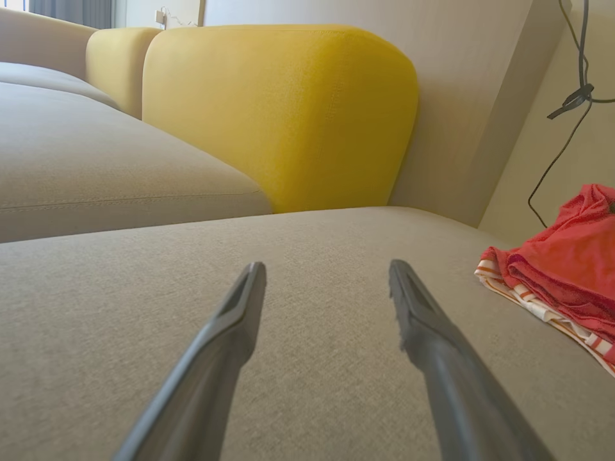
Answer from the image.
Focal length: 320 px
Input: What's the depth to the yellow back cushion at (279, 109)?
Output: 65.9 cm, roughly.
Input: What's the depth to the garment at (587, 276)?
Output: 28.4 cm, roughly.
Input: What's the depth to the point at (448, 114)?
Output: 68.5 cm, roughly.
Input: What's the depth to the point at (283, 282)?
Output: 24.0 cm, roughly.
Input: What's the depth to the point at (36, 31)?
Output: 178.7 cm, roughly.
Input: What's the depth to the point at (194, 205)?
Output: 53.4 cm, roughly.
